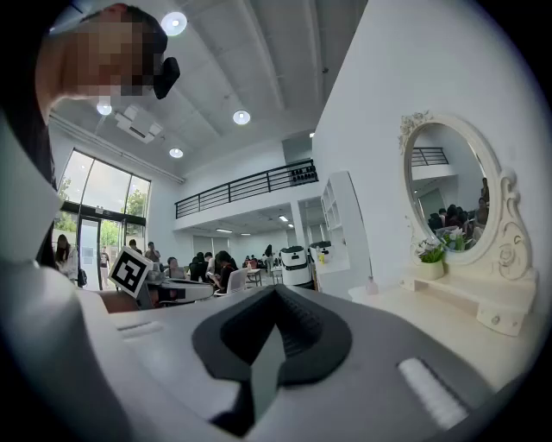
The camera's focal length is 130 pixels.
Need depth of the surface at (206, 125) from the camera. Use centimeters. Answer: 423.4 centimeters
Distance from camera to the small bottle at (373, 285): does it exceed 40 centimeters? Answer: yes
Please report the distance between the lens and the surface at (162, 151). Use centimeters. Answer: 463.8 centimeters
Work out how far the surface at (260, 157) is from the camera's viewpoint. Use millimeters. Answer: 4902 millimeters
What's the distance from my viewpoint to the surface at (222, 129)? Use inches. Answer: 187.5 inches
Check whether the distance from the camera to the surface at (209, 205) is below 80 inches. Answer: no
